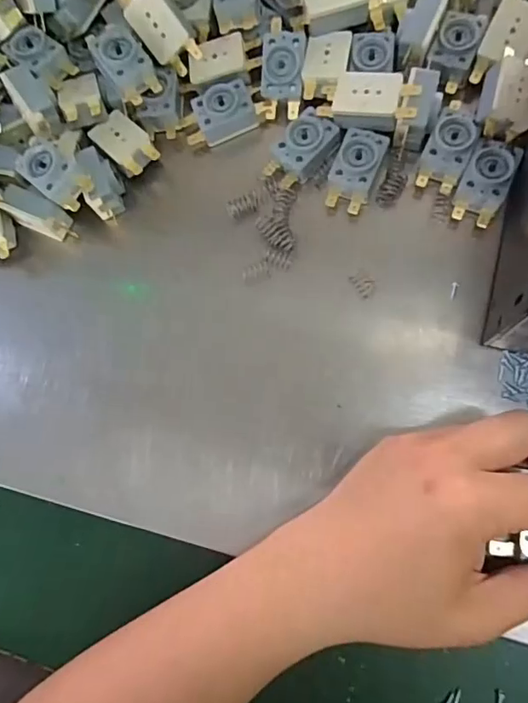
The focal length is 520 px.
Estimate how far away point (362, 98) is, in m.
0.299
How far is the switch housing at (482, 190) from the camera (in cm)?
30.1
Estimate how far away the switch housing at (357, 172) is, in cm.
31.2
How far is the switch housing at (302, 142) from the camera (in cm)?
31.7
